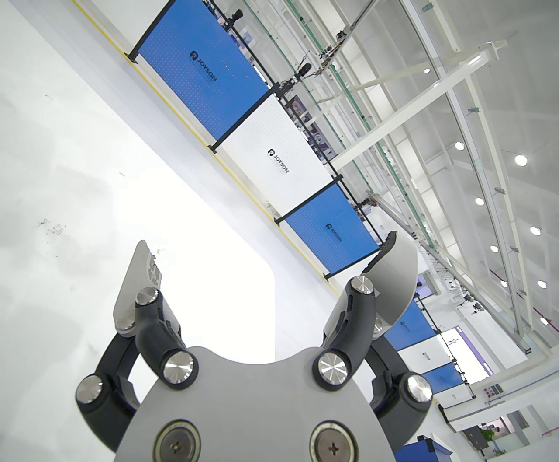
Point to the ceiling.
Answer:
[401,155]

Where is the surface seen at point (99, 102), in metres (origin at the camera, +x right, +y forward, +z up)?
(-0.350, 0.444, 0.260)

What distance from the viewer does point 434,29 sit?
2360 mm

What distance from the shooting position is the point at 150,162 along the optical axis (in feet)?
1.525

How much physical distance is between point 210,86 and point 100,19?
1305 millimetres

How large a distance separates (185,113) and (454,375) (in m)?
6.400

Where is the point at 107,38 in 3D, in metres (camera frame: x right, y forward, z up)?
(-1.635, 2.110, 1.948)

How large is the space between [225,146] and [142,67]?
120.7 centimetres

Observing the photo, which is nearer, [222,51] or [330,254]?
[222,51]

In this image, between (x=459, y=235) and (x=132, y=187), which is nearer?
(x=132, y=187)

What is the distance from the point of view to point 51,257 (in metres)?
0.228

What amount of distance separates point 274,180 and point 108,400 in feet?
9.346

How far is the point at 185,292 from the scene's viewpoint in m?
0.342

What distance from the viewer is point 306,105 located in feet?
14.142

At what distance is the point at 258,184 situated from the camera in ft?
9.486

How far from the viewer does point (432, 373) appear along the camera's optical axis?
380.4 centimetres

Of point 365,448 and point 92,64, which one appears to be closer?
point 365,448

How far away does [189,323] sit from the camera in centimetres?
31.4
